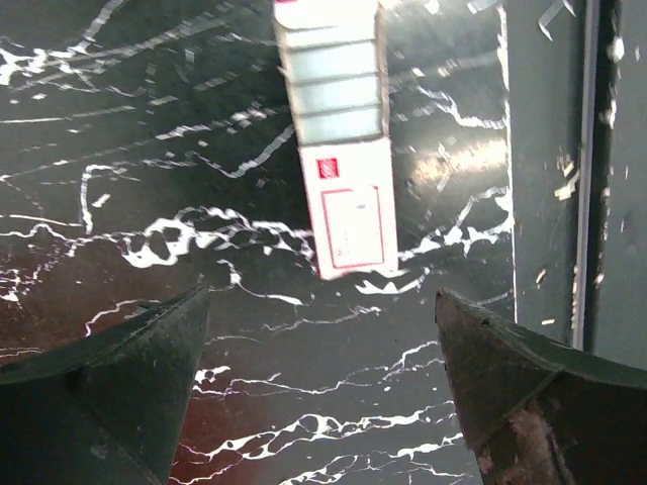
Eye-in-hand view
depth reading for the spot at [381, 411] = 26.0 cm
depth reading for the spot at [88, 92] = 17.5 cm
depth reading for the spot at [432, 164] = 18.6 cm
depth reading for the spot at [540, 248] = 22.3 cm
